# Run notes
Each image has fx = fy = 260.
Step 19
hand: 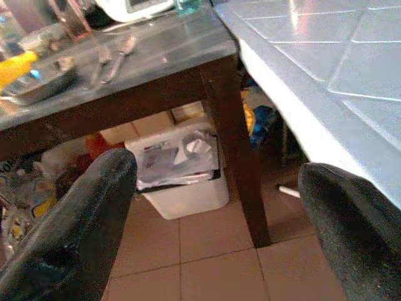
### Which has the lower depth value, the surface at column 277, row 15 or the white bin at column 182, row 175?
The surface at column 277, row 15

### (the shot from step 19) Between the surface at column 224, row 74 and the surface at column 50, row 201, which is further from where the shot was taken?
The surface at column 50, row 201

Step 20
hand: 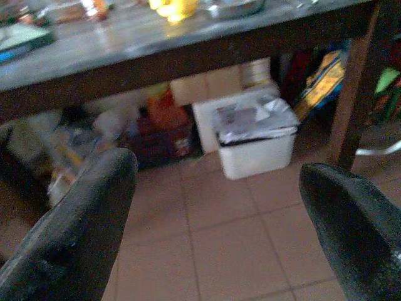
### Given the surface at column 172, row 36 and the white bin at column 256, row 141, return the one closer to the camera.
The surface at column 172, row 36

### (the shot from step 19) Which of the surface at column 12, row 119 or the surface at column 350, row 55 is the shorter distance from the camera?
The surface at column 350, row 55

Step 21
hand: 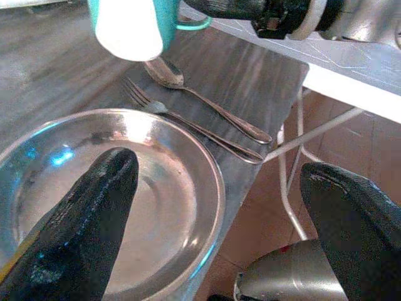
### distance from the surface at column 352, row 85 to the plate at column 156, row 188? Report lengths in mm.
384 mm

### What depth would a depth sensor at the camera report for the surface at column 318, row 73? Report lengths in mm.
427 mm

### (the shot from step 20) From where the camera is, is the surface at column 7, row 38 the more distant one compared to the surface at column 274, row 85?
No

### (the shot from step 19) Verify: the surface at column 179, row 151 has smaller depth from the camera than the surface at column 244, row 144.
No

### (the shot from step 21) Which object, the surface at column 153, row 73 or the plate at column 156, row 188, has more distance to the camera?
The surface at column 153, row 73

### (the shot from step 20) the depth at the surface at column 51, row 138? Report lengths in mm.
1055 mm

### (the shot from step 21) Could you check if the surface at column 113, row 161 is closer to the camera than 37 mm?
No

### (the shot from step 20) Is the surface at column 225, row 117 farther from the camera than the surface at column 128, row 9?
Yes

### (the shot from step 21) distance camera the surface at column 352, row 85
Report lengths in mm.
420 mm

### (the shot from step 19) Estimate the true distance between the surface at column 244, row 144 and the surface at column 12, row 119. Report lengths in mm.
451 mm

